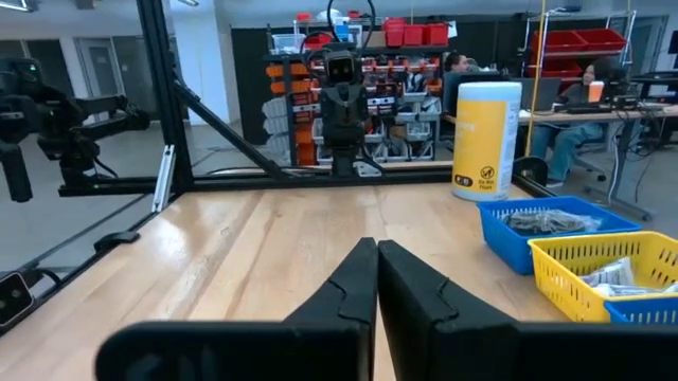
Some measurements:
sideways and up-down fingertip shift to the slotted yellow plastic basket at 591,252: 10.7 inches right, then 5.7 inches down
the blue bin at 506,242 L/R of the fingertips: right
gripper advance to level with the blue bin at 506,242: 11.2 inches
